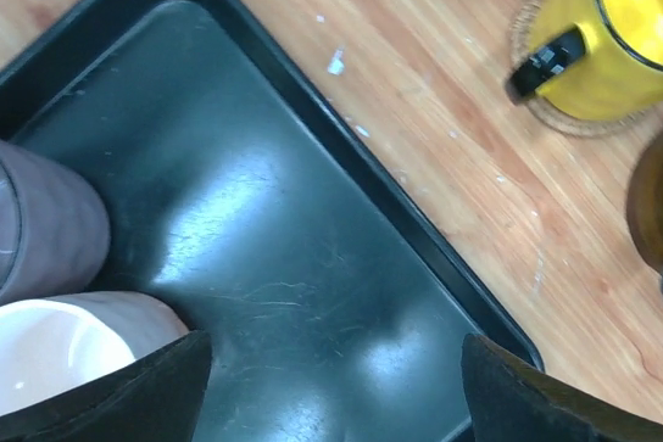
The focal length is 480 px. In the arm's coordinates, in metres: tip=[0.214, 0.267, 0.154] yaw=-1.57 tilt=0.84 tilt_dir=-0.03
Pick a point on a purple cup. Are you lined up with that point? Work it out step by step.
Purple cup: pixel (37, 219)
Going straight down, the gripper lands at: (334, 308)
Gap right in the picture ≈ -0.130 m
Gap up in the picture ≈ 0.045 m
Picture right, in the arm's axes = (cos(yaw), sin(yaw)) = (cos(-1.57), sin(-1.57)) = (0.001, -1.000)
Picture up, in the arm's axes = (-sin(yaw), cos(yaw)) = (1.000, 0.001)
Move = gap right × picture right + gap up × picture up = -0.130 × (0.001, -1.000) + 0.045 × (1.000, 0.001) = (0.045, 0.130) m
New position = tip + move = (0.214, 0.267) + (0.045, 0.130) = (0.259, 0.397) m
Length of the move = √(0.045² + 0.130²) = 0.138 m
Lined up (within 0.02 m)? 0.138 ≥ 0.02, so no
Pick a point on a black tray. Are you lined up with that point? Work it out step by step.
Black tray: pixel (258, 219)
Going straight down, the gripper lands at: (334, 308)
Gap right in the picture ≈ -0.046 m
Gap up in the picture ≈ 0.053 m
Picture right, in the arm's axes = (cos(yaw), sin(yaw)) = (cos(-1.57), sin(-1.57)) = (0.001, -1.000)
Picture up, in the arm's axes = (-sin(yaw), cos(yaw)) = (1.000, 0.001)
Move = gap right × picture right + gap up × picture up = -0.046 × (0.001, -1.000) + 0.053 × (1.000, 0.001) = (0.053, 0.046) m
New position = tip + move = (0.214, 0.267) + (0.053, 0.046) = (0.267, 0.313) m
Length of the move = √(0.053² + 0.046²) = 0.070 m
Lined up (within 0.02 m)? 0.070 ≥ 0.02, so no
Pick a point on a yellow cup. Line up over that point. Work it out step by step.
Yellow cup: pixel (608, 54)
Going straight down, the gripper lands at: (334, 308)
Gap right in the picture ≈ 0.116 m
Gap up in the picture ≈ 0.116 m
Picture right, in the arm's axes = (cos(yaw), sin(yaw)) = (cos(-1.57), sin(-1.57)) = (0.001, -1.000)
Picture up, in the arm's axes = (-sin(yaw), cos(yaw)) = (1.000, 0.001)
Move = gap right × picture right + gap up × picture up = 0.116 × (0.001, -1.000) + 0.116 × (1.000, 0.001) = (0.116, -0.116) m
New position = tip + move = (0.214, 0.267) + (0.116, -0.116) = (0.330, 0.151) m
Length of the move = √(0.116² + (-0.116)²) = 0.164 m
Lined up before moving (within 0.02 m)? 0.164 ≥ 0.02, so no
